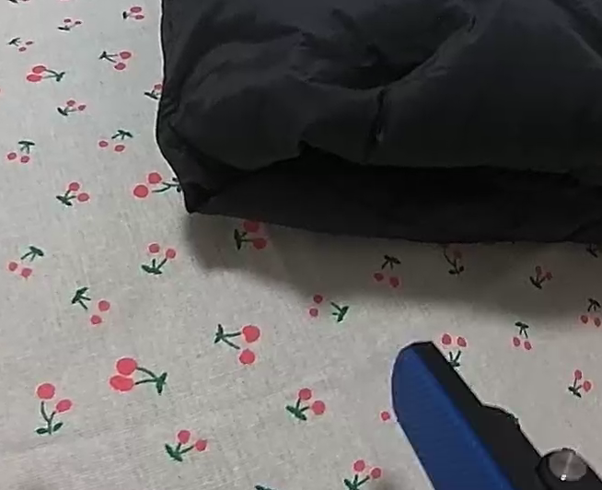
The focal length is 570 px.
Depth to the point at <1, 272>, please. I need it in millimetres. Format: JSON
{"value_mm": 181}
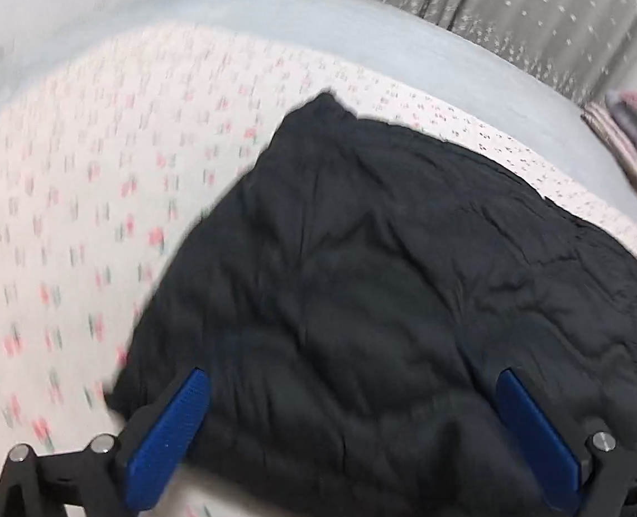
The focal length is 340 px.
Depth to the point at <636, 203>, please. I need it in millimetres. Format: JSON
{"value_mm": 558}
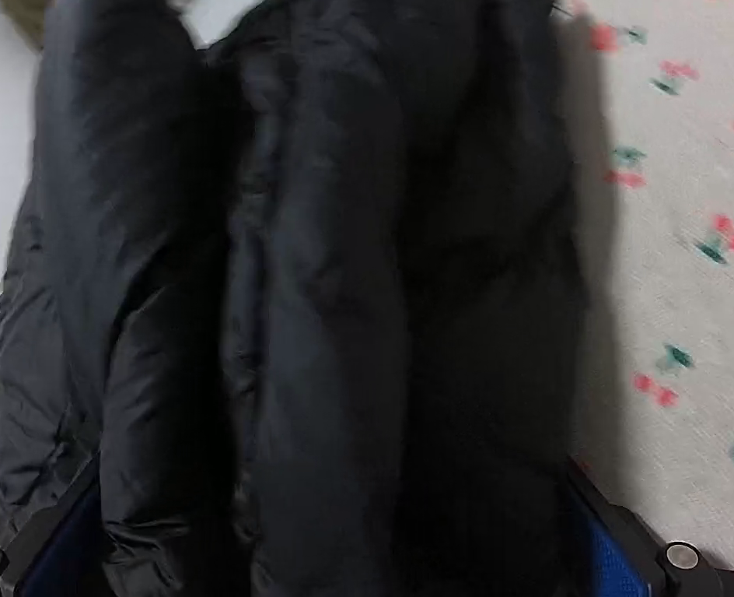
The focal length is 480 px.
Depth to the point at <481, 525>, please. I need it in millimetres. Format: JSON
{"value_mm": 84}
